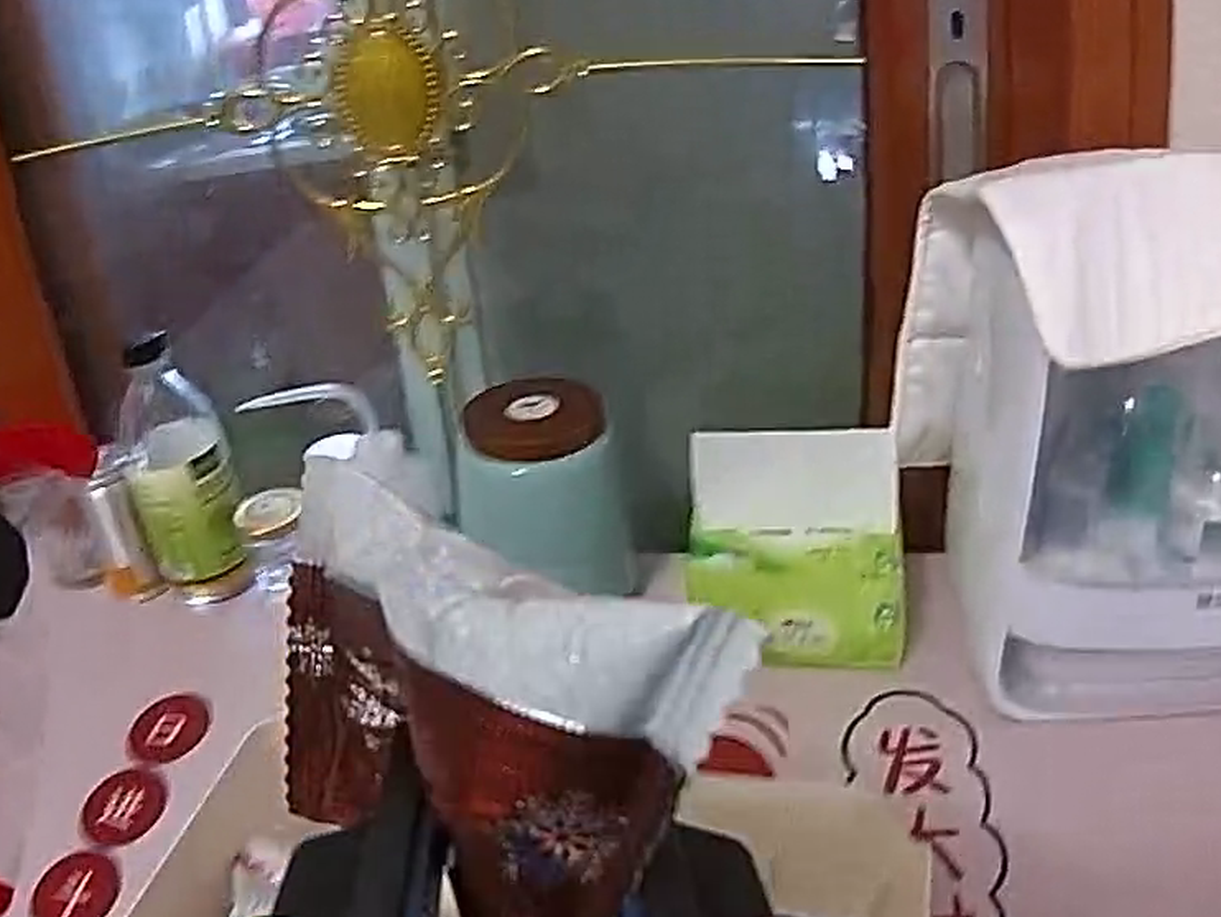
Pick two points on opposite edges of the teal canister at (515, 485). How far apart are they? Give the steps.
Real span ≈ 9.7 cm
Opposite edges: (458, 485), (621, 485)
Apparent span = 621 − 458 = 163 px
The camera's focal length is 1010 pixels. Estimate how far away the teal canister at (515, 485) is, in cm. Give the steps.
Depth = focal length × real span ÷ apparent span = 1010 × 9.7 ÷ 163 = 60.1 cm
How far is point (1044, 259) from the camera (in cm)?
37.5
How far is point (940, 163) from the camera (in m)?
0.546
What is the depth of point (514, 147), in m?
0.604
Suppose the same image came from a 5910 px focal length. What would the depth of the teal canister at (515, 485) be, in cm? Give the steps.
Depth = focal length × real span ÷ apparent span = 5910 × 9.7 ÷ 163 = 351.7 cm
